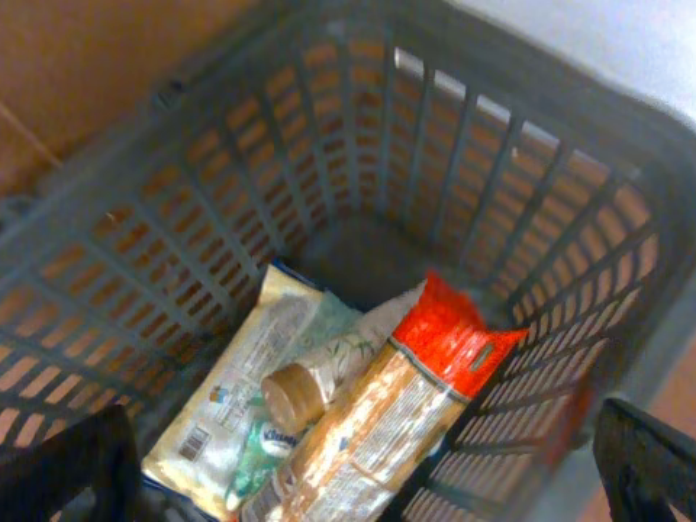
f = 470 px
In 3D, how far are the fingertips from the grey perforated plastic bin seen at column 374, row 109? Use inches. Roughly is fine.
12 in
